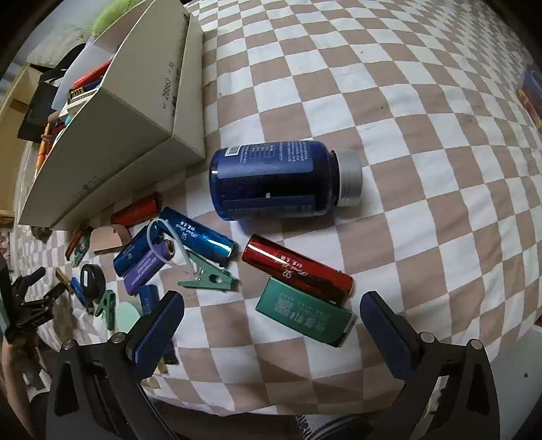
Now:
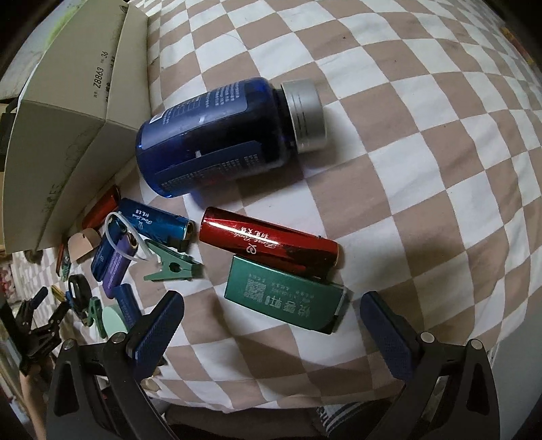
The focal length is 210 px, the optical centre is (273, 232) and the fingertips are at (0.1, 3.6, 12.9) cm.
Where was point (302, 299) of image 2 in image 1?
[320, 317]
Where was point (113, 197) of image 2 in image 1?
[155, 203]
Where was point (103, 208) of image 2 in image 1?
[138, 210]
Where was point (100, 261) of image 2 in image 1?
[126, 258]
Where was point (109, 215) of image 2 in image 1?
[154, 220]
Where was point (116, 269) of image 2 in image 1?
[146, 269]
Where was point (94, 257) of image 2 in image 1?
[120, 253]
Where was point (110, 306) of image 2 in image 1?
[129, 301]
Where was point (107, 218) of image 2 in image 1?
[152, 222]
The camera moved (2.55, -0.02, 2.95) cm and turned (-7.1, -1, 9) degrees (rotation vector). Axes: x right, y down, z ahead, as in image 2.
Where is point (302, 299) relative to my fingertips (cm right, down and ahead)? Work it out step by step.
Match in image 1: (320, 317)
Lens distortion: too large to triangulate
Depth by eye ≈ 10.0 cm
Right of the camera ≈ 1.5 cm
Down from the camera ≈ 3.3 cm
From the fingertips = (right, down, depth) − fingertips = (1.5, 3.3, 10.0) − (0.1, 3.6, 12.9) = (1.4, -0.3, -2.9) cm
Between the fingers? maybe
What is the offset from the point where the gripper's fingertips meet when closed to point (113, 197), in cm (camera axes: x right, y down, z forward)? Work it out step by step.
Match in image 1: (155, 203)
Lens distortion: too large to triangulate
Depth by eye ≈ 13.7 cm
Right of the camera ≈ -13.4 cm
Down from the camera ≈ -2.9 cm
From the fingertips = (right, down, depth) − fingertips = (-13.4, -2.9, 13.7) − (0.1, 3.6, 12.9) = (-13.5, -6.5, 0.8) cm
Between the fingers? no
